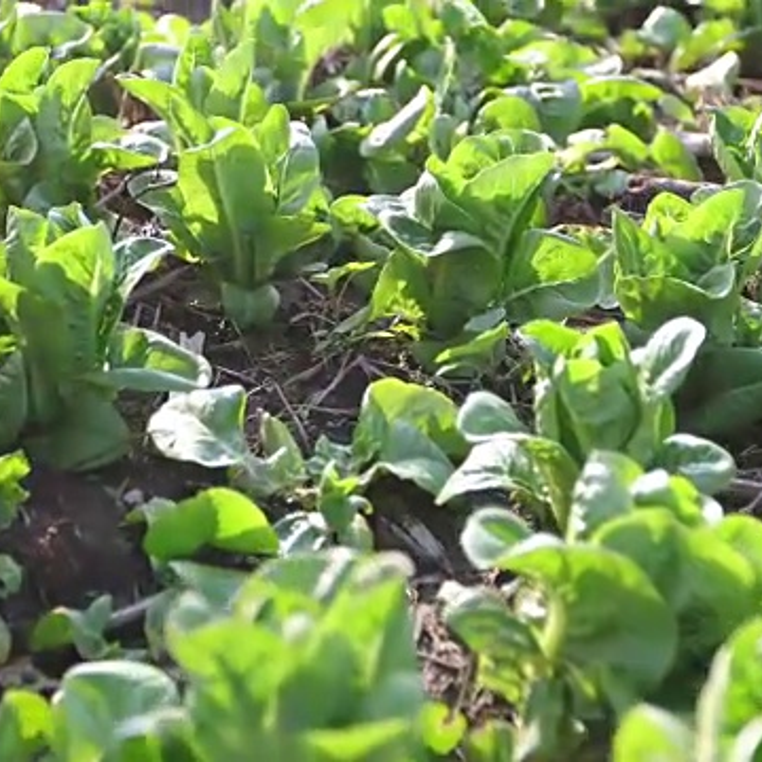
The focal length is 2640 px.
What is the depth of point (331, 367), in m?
1.777
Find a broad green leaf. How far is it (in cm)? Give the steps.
Pixel: (600, 608)
Edge pixels: (521, 542), (667, 669)
Size in pixels = √((667 - 521)² + (669 - 542)²) = 194 px
True size ≈ 9.5 cm
Depth = focal length × true size / size in pixels = 2640 × 9.5 / 194 = 129.3 cm
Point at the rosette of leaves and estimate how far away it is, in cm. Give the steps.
Pixel: (324, 473)
Edge pixels: (155, 447), (460, 456)
Size in pixels = √((460 - 155)² + (456 - 447)²) = 305 px
True size ≈ 18.1 cm
Depth = focal length × true size / size in pixels = 2640 × 18.1 / 305 = 156.7 cm
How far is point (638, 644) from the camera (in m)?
1.302
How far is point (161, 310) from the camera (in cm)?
181.8
